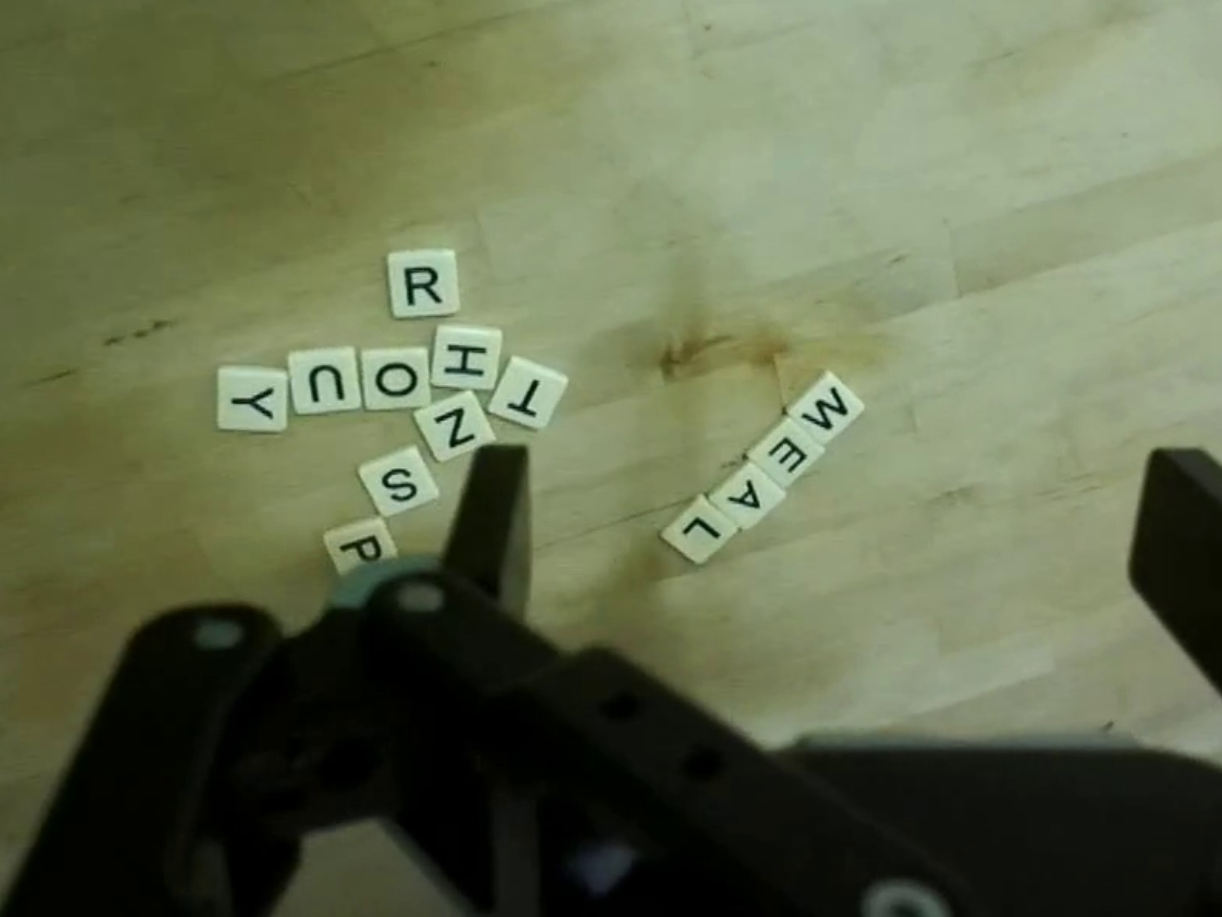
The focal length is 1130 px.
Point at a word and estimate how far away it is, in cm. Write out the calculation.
Pixel: (726, 510)
Edges: (682, 554), (849, 392)
Span in pixels = √((849 − 682)² + (554 − 392)²) = 233 px
Real span ≈ 7.5 cm
Depth = focal length × real span / span in pixels = 1130 × 7.5 / 233 = 36.4 cm
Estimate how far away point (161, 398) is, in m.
0.317
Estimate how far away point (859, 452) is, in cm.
36.6
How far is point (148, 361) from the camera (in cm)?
31.2
